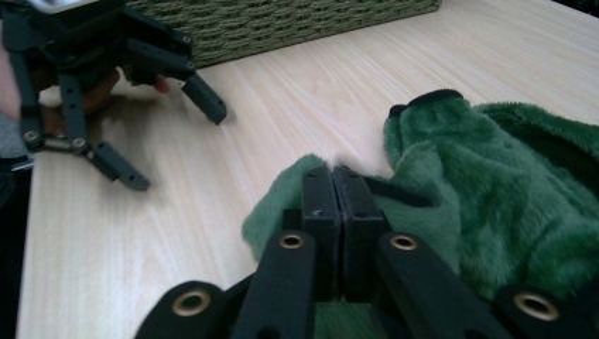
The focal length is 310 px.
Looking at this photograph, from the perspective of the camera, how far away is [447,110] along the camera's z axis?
199mm

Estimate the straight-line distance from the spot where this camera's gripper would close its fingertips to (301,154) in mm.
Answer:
127

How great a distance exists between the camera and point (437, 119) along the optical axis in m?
0.201

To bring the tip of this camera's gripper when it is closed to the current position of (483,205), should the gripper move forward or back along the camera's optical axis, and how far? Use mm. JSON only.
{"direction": "forward", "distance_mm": 47}

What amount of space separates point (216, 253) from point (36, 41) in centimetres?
16.6

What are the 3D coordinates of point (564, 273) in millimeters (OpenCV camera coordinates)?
(114, 45, 131)

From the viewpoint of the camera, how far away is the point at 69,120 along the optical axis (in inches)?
7.36

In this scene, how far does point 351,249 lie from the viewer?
0.074 m

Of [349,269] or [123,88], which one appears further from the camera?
[123,88]

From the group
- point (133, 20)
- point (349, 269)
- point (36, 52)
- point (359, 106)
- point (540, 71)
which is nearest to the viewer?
point (349, 269)

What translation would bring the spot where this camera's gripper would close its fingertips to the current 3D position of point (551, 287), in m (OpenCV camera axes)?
(0.101, 0.045, 0.020)

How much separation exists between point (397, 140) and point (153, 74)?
0.201 m

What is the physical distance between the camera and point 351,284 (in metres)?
0.076

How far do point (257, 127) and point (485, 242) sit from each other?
0.596 feet

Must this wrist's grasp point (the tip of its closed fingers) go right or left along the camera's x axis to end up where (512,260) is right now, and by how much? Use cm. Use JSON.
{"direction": "right", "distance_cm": 9.4}

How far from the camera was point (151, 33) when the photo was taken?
0.233 meters

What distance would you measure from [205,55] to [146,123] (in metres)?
0.093

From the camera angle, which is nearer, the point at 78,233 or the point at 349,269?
the point at 349,269

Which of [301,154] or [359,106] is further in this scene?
[359,106]

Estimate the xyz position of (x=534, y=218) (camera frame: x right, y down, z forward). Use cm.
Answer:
(11.2, 2.3, 14.5)

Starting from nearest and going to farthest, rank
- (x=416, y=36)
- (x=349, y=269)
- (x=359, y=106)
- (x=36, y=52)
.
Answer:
(x=349, y=269), (x=36, y=52), (x=359, y=106), (x=416, y=36)

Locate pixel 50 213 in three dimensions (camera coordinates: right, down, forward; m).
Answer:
(-0.174, 0.031, 0.212)

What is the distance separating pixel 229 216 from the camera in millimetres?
205

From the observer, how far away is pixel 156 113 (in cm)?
27.7

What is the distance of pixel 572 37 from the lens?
337 mm

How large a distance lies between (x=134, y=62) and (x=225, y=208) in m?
0.127

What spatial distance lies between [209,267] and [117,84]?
0.233m
